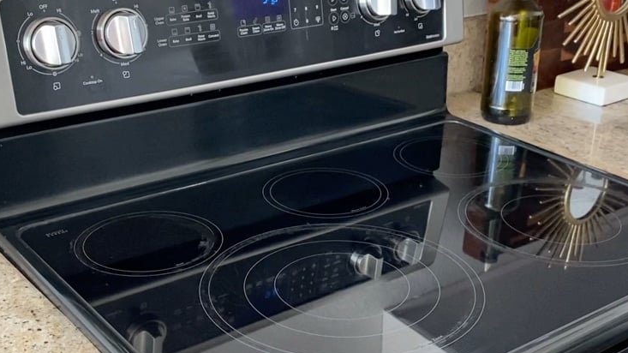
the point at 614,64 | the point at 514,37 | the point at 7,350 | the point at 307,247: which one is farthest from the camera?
the point at 614,64

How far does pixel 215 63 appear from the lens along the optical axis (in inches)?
38.8

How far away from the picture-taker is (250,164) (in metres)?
1.08

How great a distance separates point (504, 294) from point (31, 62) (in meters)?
0.53

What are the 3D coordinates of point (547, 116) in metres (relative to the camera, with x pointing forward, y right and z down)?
(1.30, 0.36, -0.09)

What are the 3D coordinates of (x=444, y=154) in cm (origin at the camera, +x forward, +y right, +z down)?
(115, 18, -3)

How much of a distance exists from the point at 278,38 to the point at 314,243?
281mm

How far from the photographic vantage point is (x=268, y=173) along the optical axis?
1066 millimetres

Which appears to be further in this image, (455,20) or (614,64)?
(614,64)

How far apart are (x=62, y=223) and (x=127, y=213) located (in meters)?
0.07

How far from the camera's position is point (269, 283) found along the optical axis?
805 mm

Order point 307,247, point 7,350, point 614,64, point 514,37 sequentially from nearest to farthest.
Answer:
point 7,350
point 307,247
point 514,37
point 614,64

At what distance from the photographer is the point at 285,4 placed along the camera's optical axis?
102 centimetres

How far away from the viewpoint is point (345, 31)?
3.56 feet

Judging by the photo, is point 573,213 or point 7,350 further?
point 573,213

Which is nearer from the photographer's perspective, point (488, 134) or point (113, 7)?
point (113, 7)

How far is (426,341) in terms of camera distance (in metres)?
0.71

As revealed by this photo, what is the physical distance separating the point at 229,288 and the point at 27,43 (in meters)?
0.32

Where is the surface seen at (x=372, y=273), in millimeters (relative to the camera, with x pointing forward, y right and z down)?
(823, 58, 96)

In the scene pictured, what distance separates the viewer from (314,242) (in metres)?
0.89

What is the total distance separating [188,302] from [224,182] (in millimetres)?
287

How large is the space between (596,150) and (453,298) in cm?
50

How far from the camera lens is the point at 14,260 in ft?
2.79
